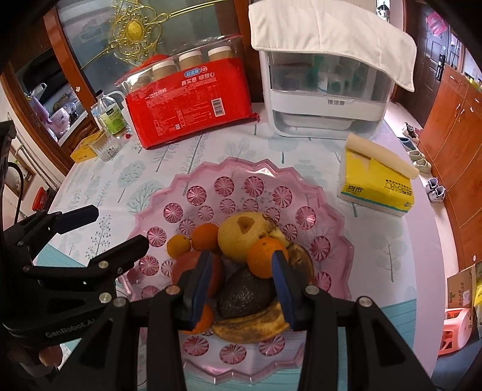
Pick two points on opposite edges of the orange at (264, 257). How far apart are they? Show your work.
True size: about 4.1 cm
Opposite edges: (251, 272), (279, 241)
Size in pixels = sqrt((279 - 251)^2 + (272 - 241)^2) = 42 px
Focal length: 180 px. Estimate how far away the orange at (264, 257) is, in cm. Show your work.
Distance from the camera = focal length * true size / size in pixels = 180 * 4.1 / 42 = 17.6 cm
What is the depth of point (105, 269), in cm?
8.3
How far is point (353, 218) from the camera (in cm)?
25.2
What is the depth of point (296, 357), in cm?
12.2
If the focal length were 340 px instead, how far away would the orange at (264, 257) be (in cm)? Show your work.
Distance from the camera = focal length * true size / size in pixels = 340 * 4.1 / 42 = 33.2 cm
